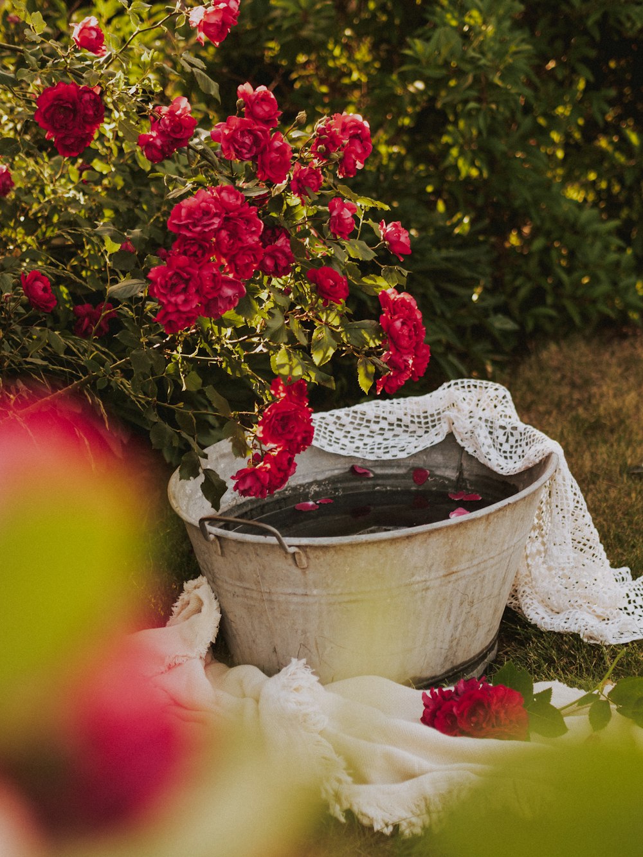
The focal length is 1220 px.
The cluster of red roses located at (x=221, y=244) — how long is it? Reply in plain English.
I make the cluster of red roses located at (x=221, y=244) about 0.21 metres.

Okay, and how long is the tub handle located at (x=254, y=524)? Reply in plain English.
Somewhere around 0.17 metres.

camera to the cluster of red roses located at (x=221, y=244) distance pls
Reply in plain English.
1.71 metres or so.

